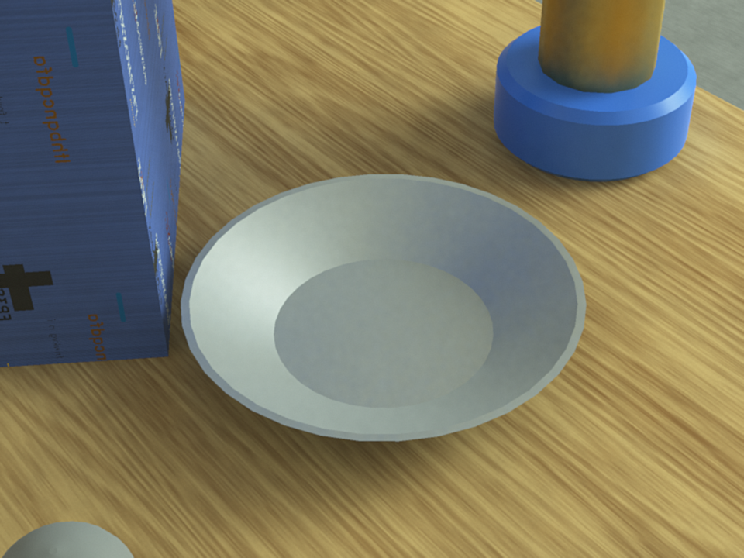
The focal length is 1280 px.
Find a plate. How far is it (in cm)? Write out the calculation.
Location: (383, 308)
Edge pixels: (181, 307), (585, 307)
Size in pixels = 585 - 181 = 404 px
Real size ≈ 14.2 cm
Distance from the camera = focal length * real size / size in pixels = 1280 * 14.2 / 404 = 45.0 cm
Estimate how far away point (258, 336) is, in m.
0.46
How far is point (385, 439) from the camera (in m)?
0.40
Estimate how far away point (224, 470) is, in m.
0.42
